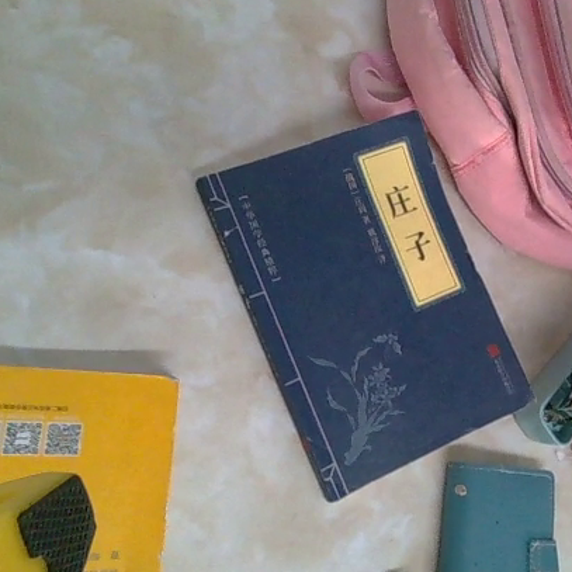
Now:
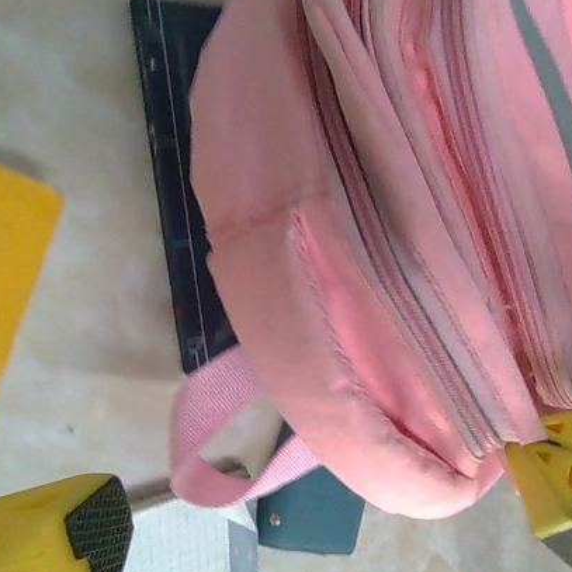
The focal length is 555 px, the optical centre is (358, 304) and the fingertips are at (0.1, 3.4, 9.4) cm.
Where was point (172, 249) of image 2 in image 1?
[286, 391]
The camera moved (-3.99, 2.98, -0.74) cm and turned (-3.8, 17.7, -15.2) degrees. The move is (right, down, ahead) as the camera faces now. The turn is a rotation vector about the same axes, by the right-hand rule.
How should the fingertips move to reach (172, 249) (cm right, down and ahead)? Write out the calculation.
In image 1: (286, 391)
Lens distortion: small
Without the rotation = (286, 391) rotated by (3.8, -17.7, 15.2) degrees = (83, 312)
Shift in x = 83 - 172 = -89 px
Pixels from centre = 83 - 358 = -275 px
Depth = (focal length * move right - pixels from centre * move ahead) / shift = (555 * (-3.99) - (-275) * (-0.74)) / (-89) = (-2214.45 - 203.5) / (-89) = -2417.95 / (-89) = 27.2 cm
Right of the camera = (x - centre x) * depth / focal length = (172 - 358) * 27.2 / 555 = -9.1 cm
Down from the camera = (y - centre y) * depth / focal length = (249 - 304) * 27.2 / 555 = -2.7 cm
Offset = (right, down, depth) - fingertips = (-9.1, -2.7, 27.2) - (0.1, 3.4, 9.4) = (-9.2, -6.1, 17.8) cm
Between the fingers? no
